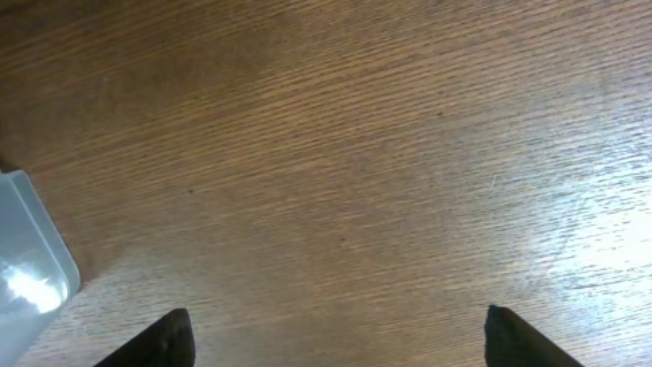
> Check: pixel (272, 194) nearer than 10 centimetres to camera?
No
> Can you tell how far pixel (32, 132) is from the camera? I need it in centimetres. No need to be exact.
20 centimetres
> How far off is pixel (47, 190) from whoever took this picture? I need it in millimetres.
212 millimetres
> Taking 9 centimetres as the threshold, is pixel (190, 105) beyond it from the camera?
Yes
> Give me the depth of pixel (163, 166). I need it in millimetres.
201 millimetres
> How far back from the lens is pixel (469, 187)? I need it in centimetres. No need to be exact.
19 centimetres
